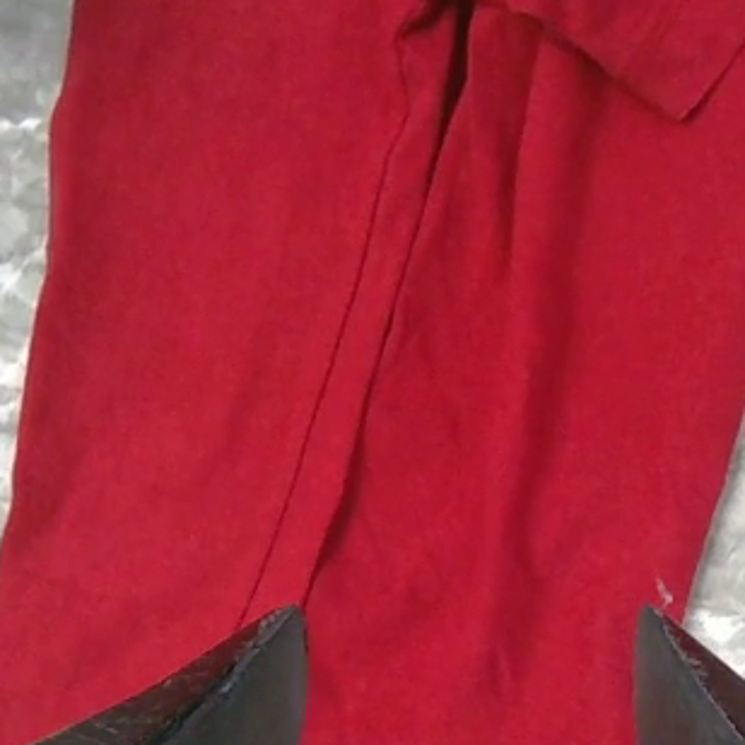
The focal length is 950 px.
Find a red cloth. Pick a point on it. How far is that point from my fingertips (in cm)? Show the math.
Where the fingertips would meet: at (465, 633), depth ≈ 14.9 cm
Red cloth: at (423, 225), depth ≈ 27.6 cm
Ahead = object depth - fingertip depth = 27.6 - 14.9 = 12.7 cm
Right of the fingertips ≈ -1.7 cm
Down from the fingertips ≈ -10.3 cm
Distance = √(ahead² + right² + down²) = √(12.7² + (-1.7)² + (-10.3)²) = 16.4 cm
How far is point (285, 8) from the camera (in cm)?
27.8
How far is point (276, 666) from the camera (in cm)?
13.0
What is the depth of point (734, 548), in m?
0.28
